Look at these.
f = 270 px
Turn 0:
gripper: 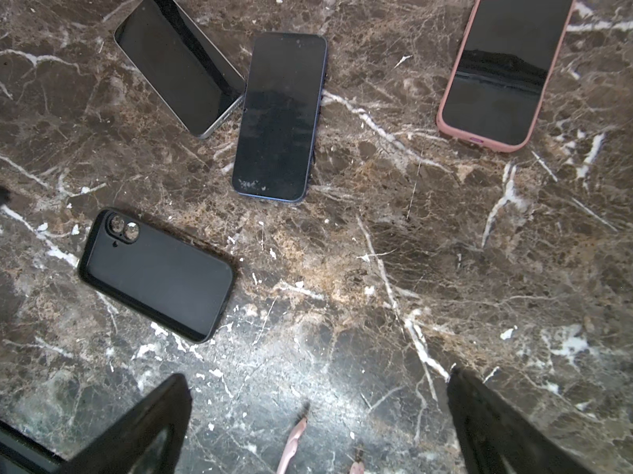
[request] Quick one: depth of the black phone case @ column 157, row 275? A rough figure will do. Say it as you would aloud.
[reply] two hundred fifty-five millimetres
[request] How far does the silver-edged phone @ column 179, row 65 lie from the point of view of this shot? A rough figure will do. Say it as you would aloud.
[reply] two hundred sixty-one millimetres
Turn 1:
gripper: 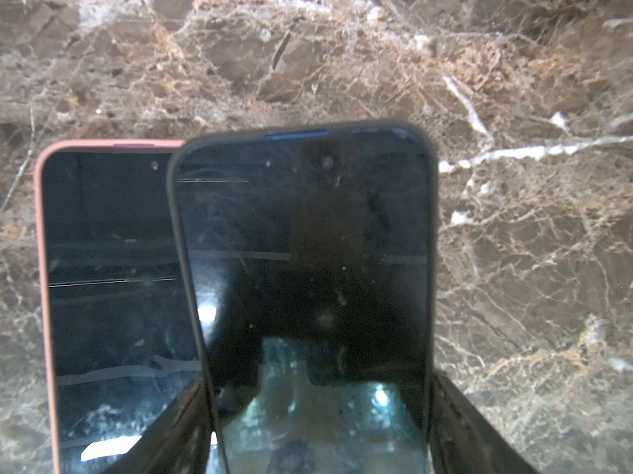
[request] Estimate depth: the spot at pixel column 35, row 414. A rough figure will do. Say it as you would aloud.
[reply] one hundred eighteen millimetres
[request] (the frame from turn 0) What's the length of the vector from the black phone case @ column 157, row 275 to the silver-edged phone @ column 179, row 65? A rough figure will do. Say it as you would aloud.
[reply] one hundred ninety-two millimetres
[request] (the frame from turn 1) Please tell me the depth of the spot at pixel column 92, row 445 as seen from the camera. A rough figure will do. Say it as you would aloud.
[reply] one hundred eleven millimetres
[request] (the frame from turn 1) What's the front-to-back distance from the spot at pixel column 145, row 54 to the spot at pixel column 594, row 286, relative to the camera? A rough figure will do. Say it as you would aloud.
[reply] twenty-four millimetres
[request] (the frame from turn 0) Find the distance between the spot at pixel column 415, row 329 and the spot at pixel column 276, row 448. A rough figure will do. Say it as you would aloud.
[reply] one hundred fifty-two millimetres
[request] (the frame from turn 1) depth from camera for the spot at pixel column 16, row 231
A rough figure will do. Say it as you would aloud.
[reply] one hundred fourteen millimetres
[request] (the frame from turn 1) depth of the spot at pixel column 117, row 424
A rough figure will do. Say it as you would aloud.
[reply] one hundred twelve millimetres
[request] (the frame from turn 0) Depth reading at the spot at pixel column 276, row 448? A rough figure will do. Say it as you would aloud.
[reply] two hundred twenty-nine millimetres
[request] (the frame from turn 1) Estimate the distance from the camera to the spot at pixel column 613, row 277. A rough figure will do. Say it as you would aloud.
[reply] one hundred forty millimetres
